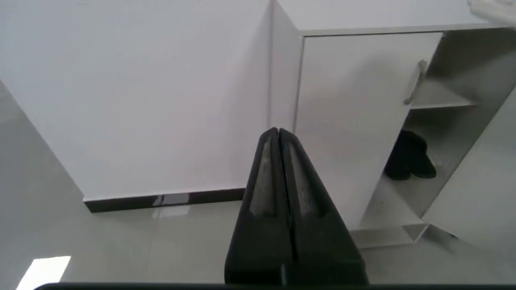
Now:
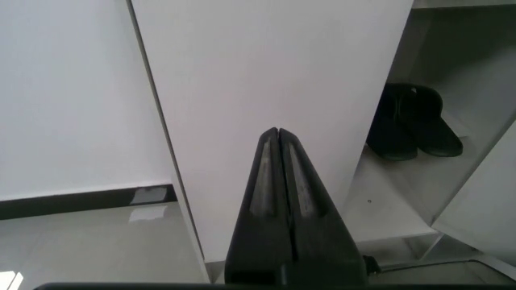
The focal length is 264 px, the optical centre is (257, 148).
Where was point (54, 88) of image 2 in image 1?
[169, 128]
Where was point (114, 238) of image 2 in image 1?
[192, 229]
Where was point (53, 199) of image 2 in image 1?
[146, 201]
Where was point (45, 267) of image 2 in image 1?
[148, 248]
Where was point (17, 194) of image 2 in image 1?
[123, 197]
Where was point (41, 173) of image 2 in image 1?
[143, 182]
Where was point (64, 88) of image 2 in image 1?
[175, 128]
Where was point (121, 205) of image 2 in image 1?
[192, 206]
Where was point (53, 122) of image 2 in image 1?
[162, 149]
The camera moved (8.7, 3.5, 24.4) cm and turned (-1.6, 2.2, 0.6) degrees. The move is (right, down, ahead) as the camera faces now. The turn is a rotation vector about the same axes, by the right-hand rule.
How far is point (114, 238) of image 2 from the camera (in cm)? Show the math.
Same point in image 1: (192, 229)
Lens distortion: small
Without the rotation = (192, 229) rotated by (1.6, -2.2, -0.6) degrees = (183, 223)
Parallax in x = 183 - 114 = 69 px
Pixels from centre = 183 - 257 = -74 px
Depth = (focal length * move right - pixels from centre * move ahead) / parallax = (264 * 8.7 - (-74) * 24.4) / 69 = (2296.8 - (-1805.6)) / 69 = 4102.4 / 69 = 59.5 cm
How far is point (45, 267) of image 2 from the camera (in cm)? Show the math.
Same point in image 1: (148, 248)
Lens distortion: small
Without the rotation = (148, 248) rotated by (1.6, -2.2, -0.6) degrees = (138, 242)
Parallax in x = 138 - 45 = 93 px
Pixels from centre = 138 - 257 = -119 px
Depth = (focal length * move right - pixels from centre * move ahead) / parallax = (264 * 8.7 - (-119) * 24.4) / 93 = (2296.8 - (-2903.6)) / 93 = 5200.4 / 93 = 55.9 cm
